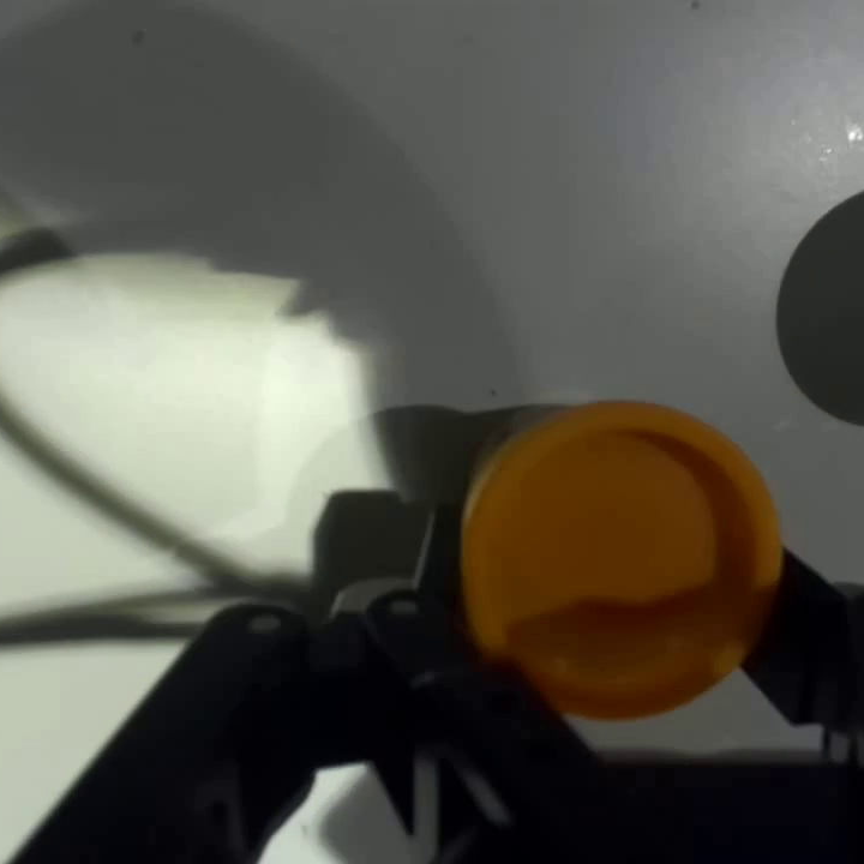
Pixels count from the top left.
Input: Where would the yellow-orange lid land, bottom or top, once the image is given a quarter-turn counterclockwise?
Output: top
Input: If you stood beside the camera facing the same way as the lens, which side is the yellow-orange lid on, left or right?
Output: right
